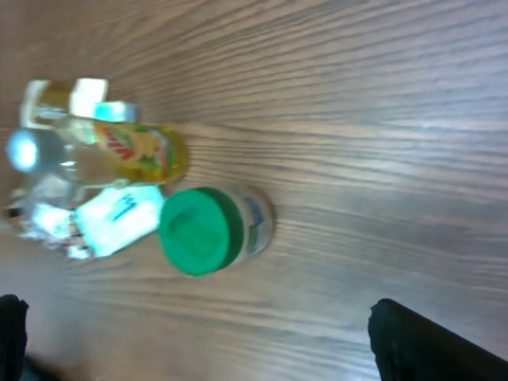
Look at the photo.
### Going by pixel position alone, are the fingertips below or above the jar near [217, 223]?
below

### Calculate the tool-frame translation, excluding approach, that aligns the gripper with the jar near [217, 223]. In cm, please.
right: 0.7 cm / down: 5.3 cm

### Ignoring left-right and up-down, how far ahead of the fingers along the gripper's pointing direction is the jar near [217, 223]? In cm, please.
14.0 cm

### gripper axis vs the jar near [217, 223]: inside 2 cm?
no

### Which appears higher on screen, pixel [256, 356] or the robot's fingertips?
the robot's fingertips

